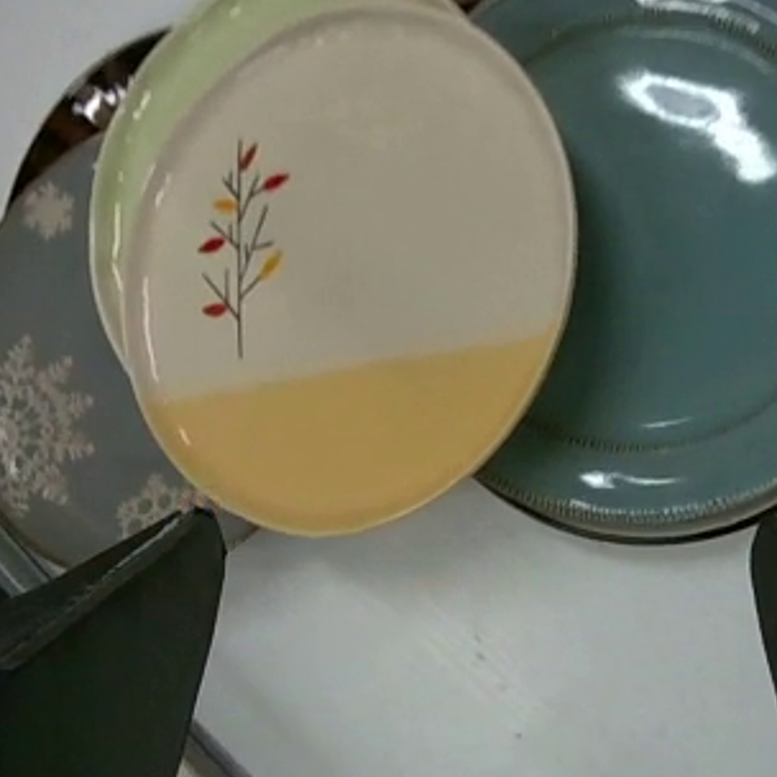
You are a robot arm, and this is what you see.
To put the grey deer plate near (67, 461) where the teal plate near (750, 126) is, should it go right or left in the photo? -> Right
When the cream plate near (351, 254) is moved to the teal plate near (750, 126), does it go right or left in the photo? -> Right
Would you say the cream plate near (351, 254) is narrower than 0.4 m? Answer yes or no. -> Yes
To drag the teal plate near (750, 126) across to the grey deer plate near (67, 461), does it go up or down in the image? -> Down
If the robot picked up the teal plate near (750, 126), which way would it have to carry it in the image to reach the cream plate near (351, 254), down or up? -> Down
